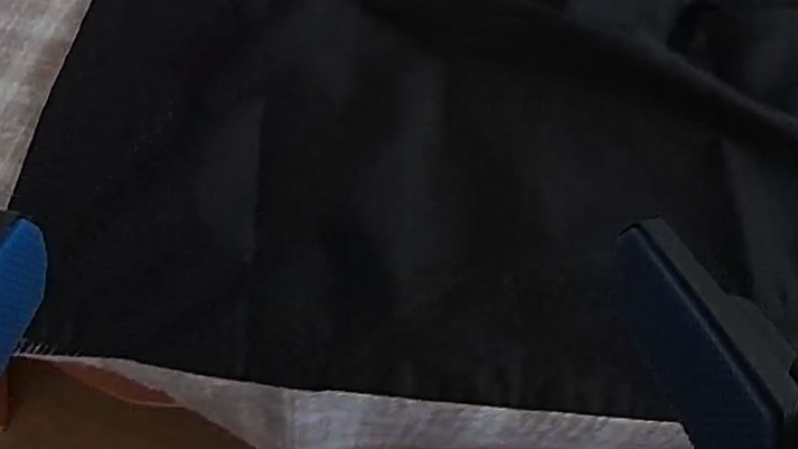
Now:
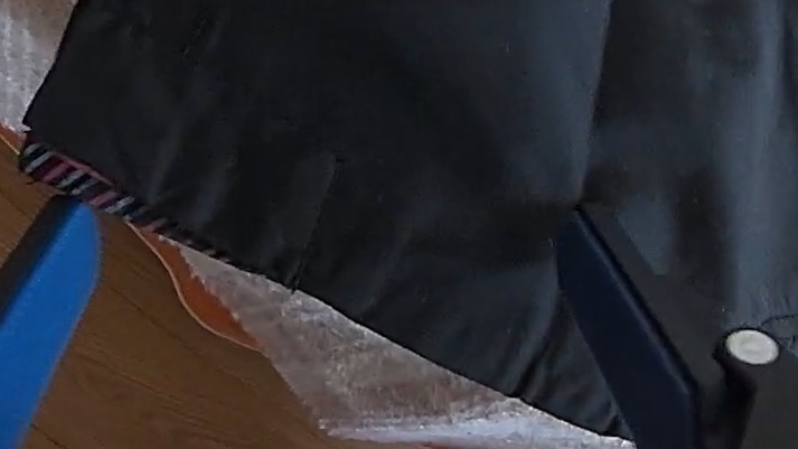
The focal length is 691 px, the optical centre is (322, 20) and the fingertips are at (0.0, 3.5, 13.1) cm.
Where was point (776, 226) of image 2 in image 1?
[442, 229]
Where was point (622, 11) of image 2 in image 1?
[269, 150]
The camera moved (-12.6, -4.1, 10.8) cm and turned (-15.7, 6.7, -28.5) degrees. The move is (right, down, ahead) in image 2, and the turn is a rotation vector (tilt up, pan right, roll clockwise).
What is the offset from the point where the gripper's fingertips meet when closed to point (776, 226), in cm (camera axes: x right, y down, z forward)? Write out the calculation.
In image 1: (442, 229)
Lens distortion: too large to triangulate
Estimated depth ≈ 14.6 cm
Right of the camera ≈ 11.8 cm
Down from the camera ≈ 5.4 cm
From the fingertips = (right, down, depth) − fingertips = (11.8, 5.4, 14.6) − (0.0, 3.5, 13.1) = (11.8, 1.9, 1.5) cm
Between the fingers? no
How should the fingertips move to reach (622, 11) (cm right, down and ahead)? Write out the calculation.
In image 1: (269, 150)
Lens distortion: large, but it has little effect on this depth
Corrected for the turn = (269, 150) rotated by (15.7, -6.7, 28.5) degrees = (180, -94)
Shift in x = 180 − 622 = -442 px
Pixels from centre = 180 − 322 = -142 px
Depth = (focal length × move right − pixels from centre × move ahead) ÷ shift = (691 × (-12.6) − (-142) × 10.8) ÷ (-442) = (-8706.6 − (-1533.6)) ÷ (-442) = -7173 ÷ (-442) = 16.2 cm
Right of the camera ≈ 7.5 cm
Down from the camera ≈ -0.2 cm
From the fingertips = (right, down, depth) − fingertips = (7.5, -0.2, 16.2) − (0.0, 3.5, 13.1) = (7.5, -3.7, 3.1) cm
Between the fingers? no
